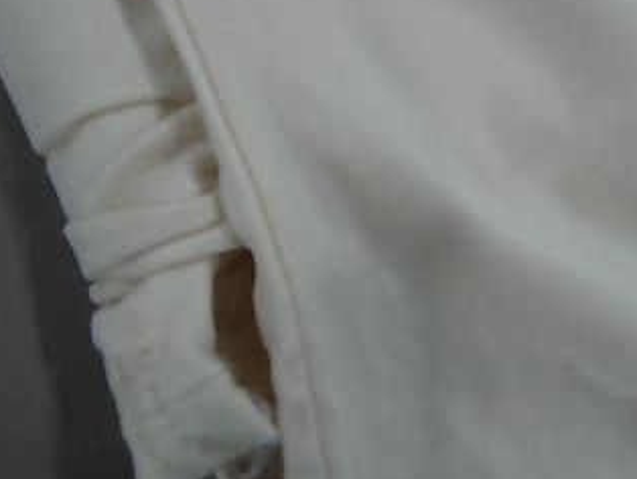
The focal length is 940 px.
Of the surface at (x=230, y=417) and the surface at (x=548, y=134), which one is farther from the camera? Answer in JSON.
Answer: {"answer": "surface at (x=548, y=134)"}
Does the surface at (x=581, y=33) lie beyond 30 centimetres of the camera? Answer in JSON.
Answer: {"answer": false}
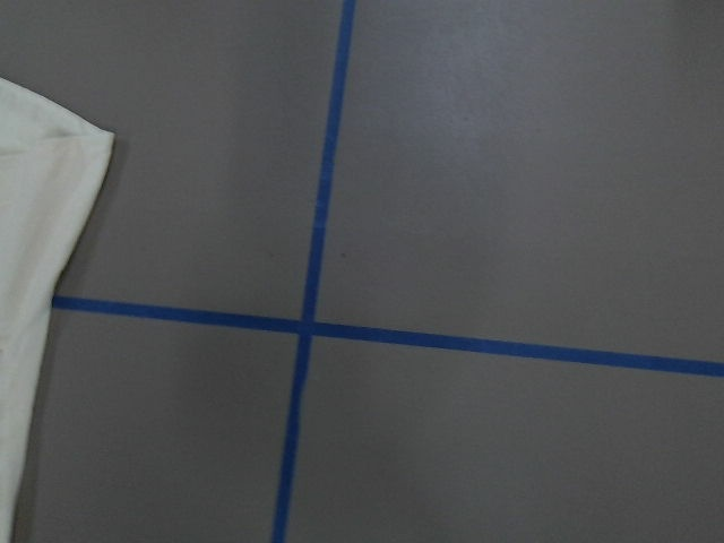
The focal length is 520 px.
Does the surface at (x=622, y=108) lie beyond 70 centimetres of the camera? Answer in JSON.
Answer: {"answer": false}
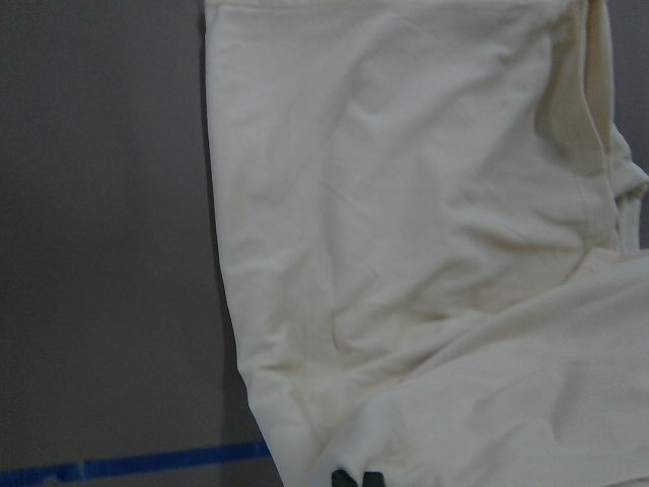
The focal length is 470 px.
Does the surface at (x=367, y=134) lie beyond 63 centimetres of the camera? Answer in JSON.
Answer: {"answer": false}
